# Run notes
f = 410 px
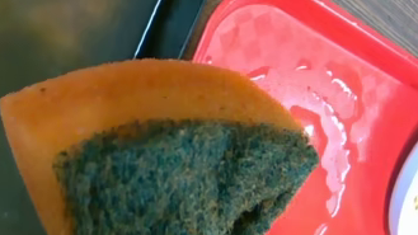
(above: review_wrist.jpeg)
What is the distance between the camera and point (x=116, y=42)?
The camera is 21.1 cm from point (x=116, y=42).
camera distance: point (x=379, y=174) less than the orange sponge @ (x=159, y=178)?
nope
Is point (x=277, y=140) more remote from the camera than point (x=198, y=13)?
nope
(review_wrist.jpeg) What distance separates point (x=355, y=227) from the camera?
The camera is 34.9 cm from point (x=355, y=227).
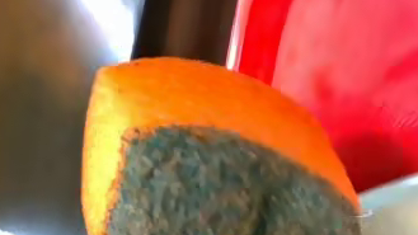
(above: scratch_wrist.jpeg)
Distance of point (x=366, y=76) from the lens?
About 13.8 cm from the camera.
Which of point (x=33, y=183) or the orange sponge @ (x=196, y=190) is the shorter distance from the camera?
It's the orange sponge @ (x=196, y=190).
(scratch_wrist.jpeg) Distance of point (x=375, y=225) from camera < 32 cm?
yep
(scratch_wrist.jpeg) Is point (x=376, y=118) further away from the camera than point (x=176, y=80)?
yep
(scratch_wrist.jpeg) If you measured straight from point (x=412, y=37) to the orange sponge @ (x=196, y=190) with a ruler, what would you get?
About 10.1 cm.
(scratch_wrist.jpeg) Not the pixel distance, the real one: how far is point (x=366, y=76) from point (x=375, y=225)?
~4.8 cm
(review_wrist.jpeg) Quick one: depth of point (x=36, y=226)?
It's 21.3 cm away.
